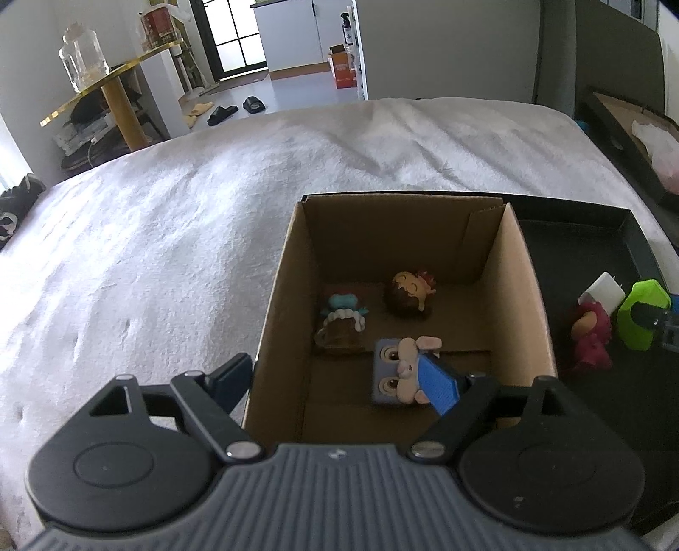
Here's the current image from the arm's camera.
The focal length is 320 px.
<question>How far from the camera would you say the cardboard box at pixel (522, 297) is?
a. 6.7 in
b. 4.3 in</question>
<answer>a. 6.7 in</answer>
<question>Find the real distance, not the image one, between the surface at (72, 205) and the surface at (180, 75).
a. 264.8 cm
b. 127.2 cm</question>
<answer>a. 264.8 cm</answer>
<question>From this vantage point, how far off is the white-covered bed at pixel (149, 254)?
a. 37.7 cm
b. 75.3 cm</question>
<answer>a. 37.7 cm</answer>
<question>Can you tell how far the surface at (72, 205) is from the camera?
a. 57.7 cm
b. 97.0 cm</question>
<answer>a. 57.7 cm</answer>
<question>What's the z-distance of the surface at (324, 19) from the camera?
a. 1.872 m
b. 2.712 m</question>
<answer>a. 1.872 m</answer>
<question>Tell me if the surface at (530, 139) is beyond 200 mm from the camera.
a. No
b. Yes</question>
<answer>b. Yes</answer>
